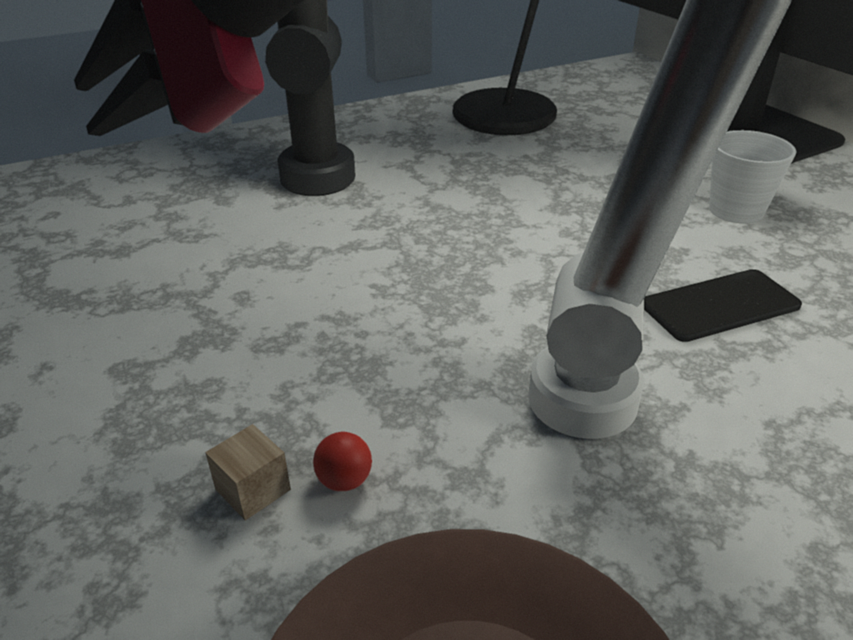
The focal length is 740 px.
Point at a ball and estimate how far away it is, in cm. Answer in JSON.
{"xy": [342, 461], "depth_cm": 50.5}
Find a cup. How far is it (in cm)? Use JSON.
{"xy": [745, 178], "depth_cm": 79.4}
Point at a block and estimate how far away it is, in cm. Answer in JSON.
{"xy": [248, 471], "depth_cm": 49.5}
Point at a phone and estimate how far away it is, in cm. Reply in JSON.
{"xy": [720, 304], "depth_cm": 69.6}
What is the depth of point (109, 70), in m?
0.537
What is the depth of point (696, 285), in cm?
72.2
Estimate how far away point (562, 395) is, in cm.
55.8
